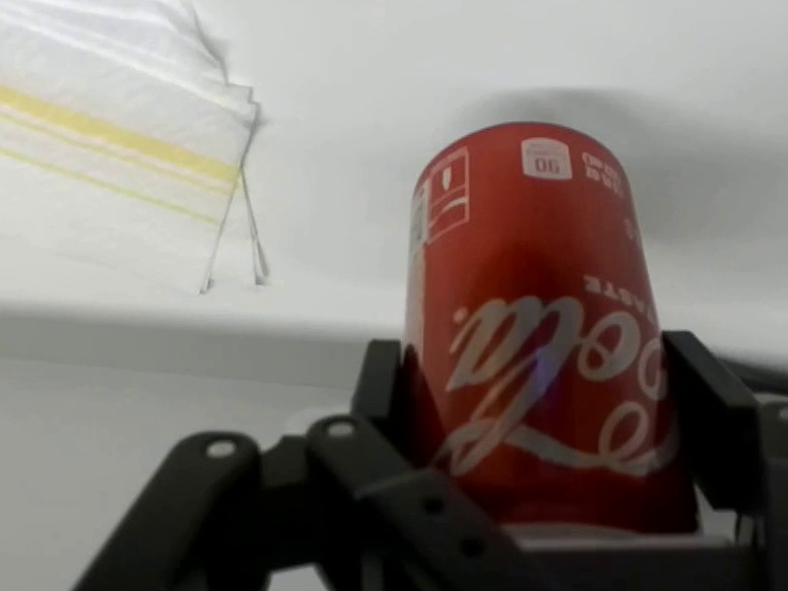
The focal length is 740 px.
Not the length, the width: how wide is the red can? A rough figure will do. 5 centimeters.
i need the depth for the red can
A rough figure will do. 14 centimeters.
